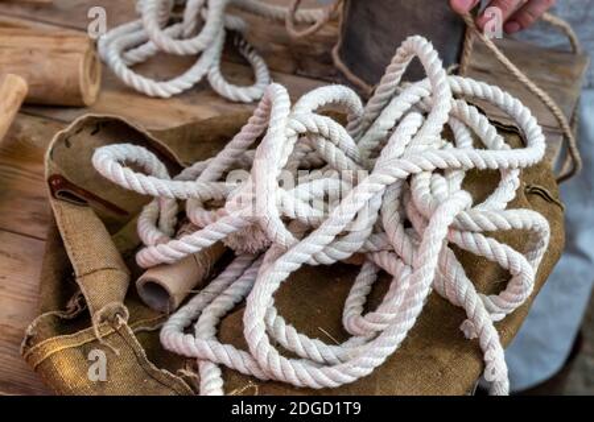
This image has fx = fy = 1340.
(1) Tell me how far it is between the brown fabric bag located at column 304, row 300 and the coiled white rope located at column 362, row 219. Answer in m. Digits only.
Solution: 0.10
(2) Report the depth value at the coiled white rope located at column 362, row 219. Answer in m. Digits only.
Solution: 1.21
